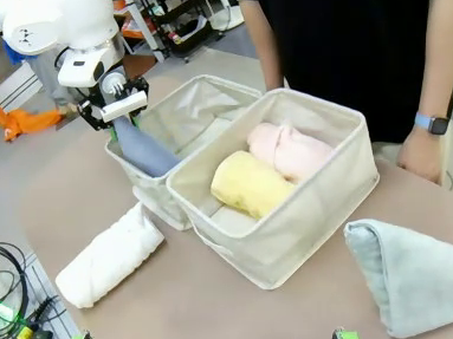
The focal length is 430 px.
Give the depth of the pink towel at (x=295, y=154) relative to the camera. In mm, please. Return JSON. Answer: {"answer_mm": 703}
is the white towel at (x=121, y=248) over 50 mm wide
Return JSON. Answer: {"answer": true}
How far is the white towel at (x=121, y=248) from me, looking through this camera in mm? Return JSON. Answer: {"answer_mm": 750}
